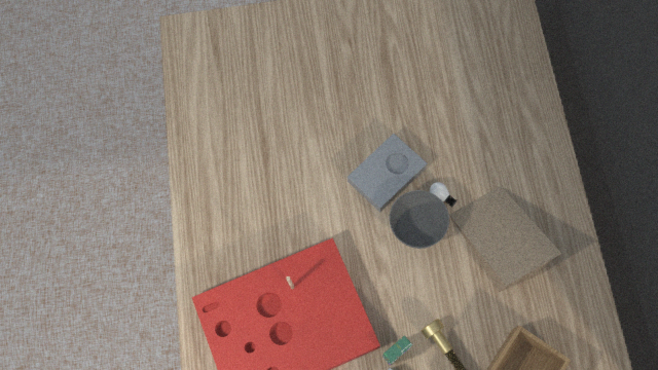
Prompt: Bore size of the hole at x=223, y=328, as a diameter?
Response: 2.2 cm

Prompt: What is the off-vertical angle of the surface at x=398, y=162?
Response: 90 deg

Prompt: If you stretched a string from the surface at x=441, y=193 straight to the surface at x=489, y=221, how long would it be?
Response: 7.9 cm

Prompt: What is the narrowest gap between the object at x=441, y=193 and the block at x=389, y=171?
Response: 2.7 cm

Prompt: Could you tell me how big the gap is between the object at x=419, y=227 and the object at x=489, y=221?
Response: 2.2 cm

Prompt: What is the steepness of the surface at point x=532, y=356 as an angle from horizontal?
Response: 0 deg

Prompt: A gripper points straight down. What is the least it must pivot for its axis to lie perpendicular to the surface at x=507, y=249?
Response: 20 deg

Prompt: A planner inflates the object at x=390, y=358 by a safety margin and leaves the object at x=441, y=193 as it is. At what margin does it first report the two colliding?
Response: 20.2 cm

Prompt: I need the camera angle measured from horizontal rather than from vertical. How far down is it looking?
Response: 71 deg

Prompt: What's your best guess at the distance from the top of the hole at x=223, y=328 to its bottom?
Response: 1.7 cm

